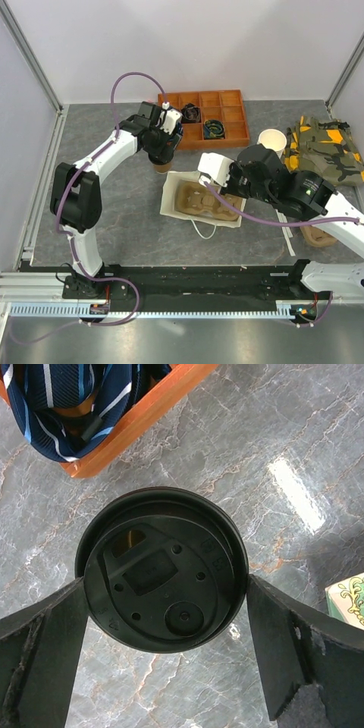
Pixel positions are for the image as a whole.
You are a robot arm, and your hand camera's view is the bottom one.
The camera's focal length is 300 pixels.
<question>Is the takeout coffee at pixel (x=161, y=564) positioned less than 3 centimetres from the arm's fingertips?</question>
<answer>Yes</answer>
